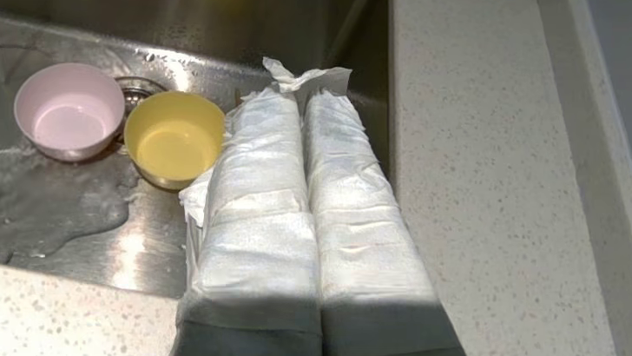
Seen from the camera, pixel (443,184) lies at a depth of 459 millimetres.
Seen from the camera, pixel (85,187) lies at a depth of 606 millimetres.
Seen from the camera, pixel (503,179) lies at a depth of 478 millimetres.
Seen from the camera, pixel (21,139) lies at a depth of 612 millimetres.
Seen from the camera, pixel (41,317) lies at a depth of 329 millimetres.
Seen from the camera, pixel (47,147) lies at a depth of 581 millimetres.
